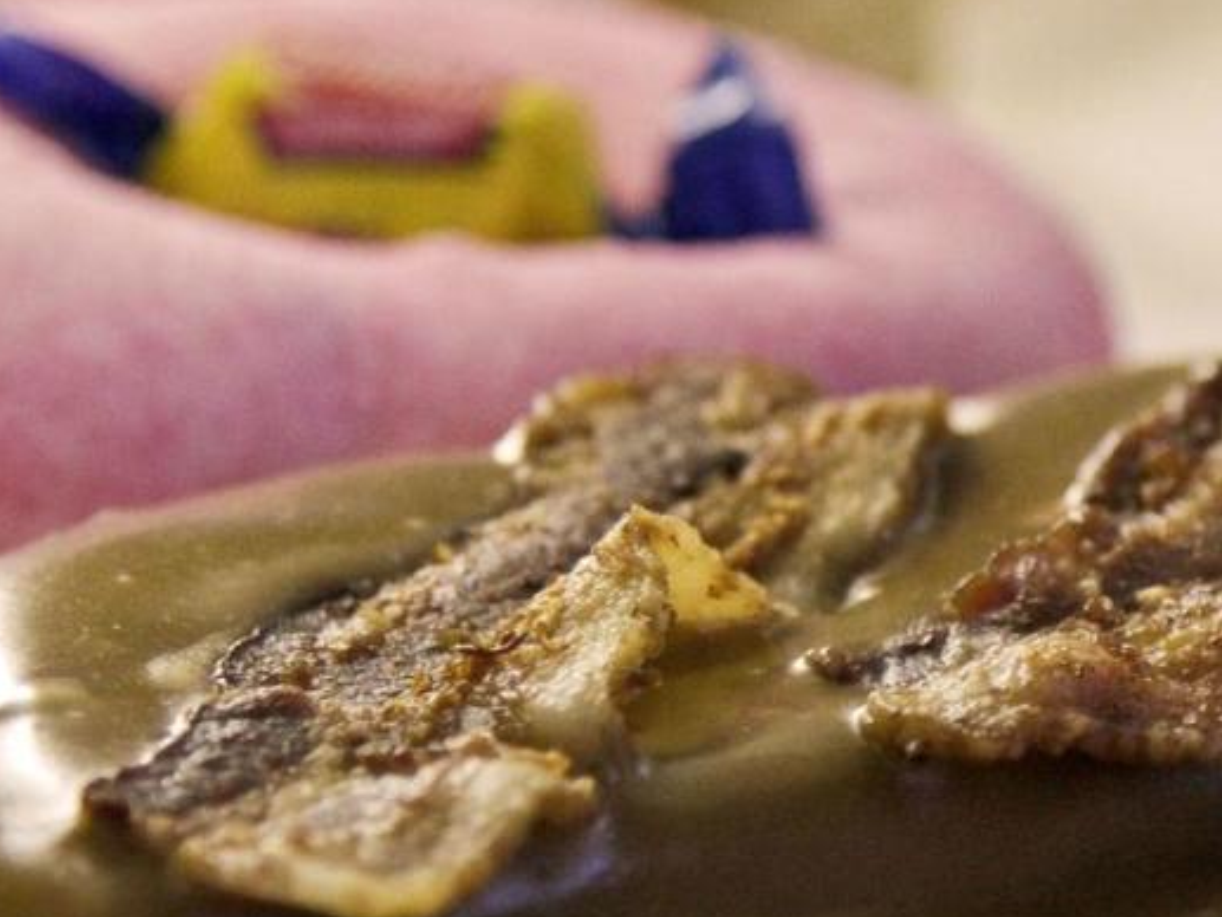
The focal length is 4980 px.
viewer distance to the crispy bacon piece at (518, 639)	24 cm
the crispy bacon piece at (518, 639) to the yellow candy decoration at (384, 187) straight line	12 cm
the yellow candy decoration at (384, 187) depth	35 cm
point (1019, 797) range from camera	23 cm
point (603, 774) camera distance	23 cm
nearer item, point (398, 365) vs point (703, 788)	point (703, 788)
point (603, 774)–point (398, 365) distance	9 cm
